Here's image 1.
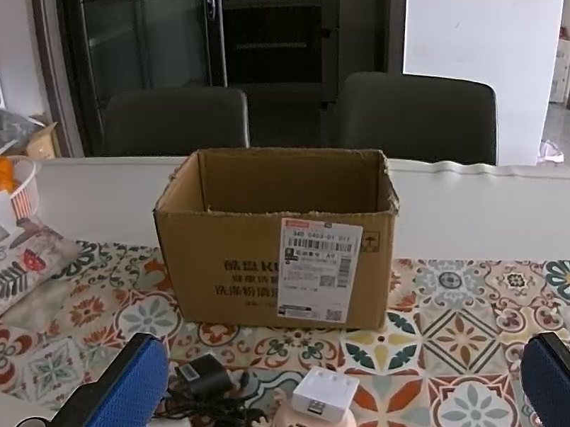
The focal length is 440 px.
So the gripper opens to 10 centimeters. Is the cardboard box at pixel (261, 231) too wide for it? yes
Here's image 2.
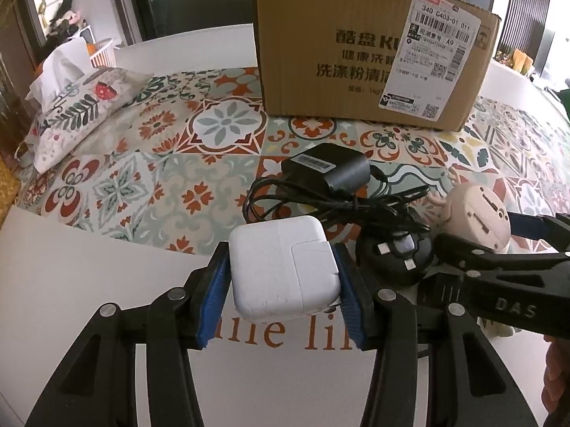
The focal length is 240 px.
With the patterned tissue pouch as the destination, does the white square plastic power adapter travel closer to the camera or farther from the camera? farther
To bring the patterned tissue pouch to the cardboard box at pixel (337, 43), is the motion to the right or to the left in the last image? right
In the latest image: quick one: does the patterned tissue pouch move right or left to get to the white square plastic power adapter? right
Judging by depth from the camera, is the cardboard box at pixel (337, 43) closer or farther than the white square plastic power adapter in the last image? farther
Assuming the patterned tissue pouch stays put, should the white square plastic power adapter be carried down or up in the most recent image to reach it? up
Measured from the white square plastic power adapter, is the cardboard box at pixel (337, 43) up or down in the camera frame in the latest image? up
